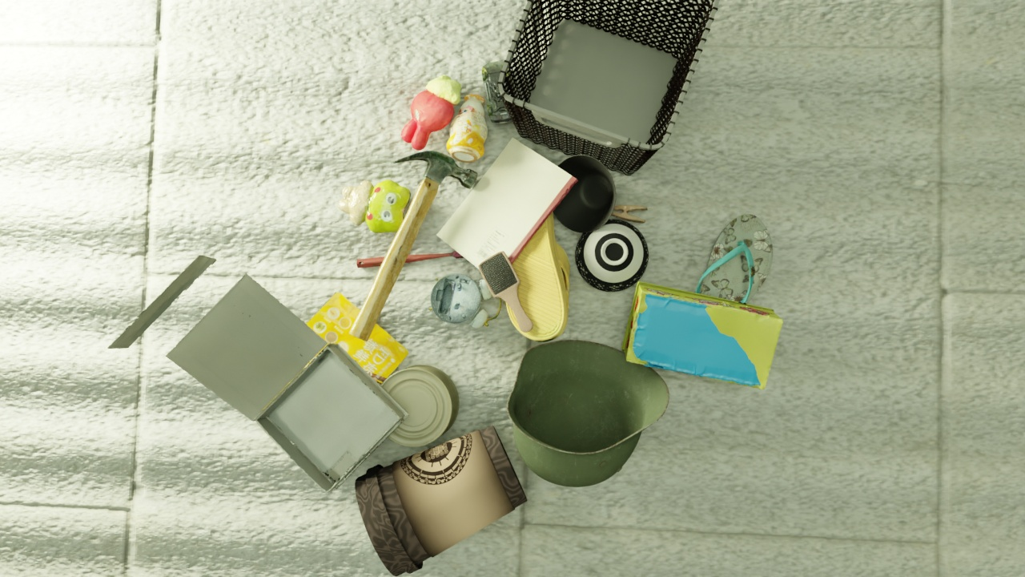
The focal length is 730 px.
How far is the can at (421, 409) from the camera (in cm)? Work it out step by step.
Endpoints: (419, 365), (419, 446)
Physical size ≈ 13.2 cm
Size in the image = 446 - 365 = 81 px
Depth = focal length · physical size / size in the image = 730 · 13.2 / 81 = 119.0 cm
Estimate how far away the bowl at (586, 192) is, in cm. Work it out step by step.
Endpoints: (583, 155), (583, 233)
Physical size ≈ 12.7 cm
Size in the image = 233 - 155 = 78 px
Depth = focal length · physical size / size in the image = 730 · 12.7 / 78 = 118.9 cm
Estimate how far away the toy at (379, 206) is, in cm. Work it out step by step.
Endpoints: (338, 203), (408, 203)
Physical size ≈ 11.6 cm
Size in the image = 408 - 338 = 70 px
Depth = focal length · physical size / size in the image = 730 · 11.6 / 70 = 121.0 cm
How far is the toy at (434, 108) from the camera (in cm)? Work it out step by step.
Endpoints: (459, 82), (403, 140)
Physical size ≈ 13.3 cm
Size in the image = √((459 - 403)² + (140 - 82)²) = 81 px
Depth = focal length · physical size / size in the image = 730 · 13.3 / 81 = 119.9 cm
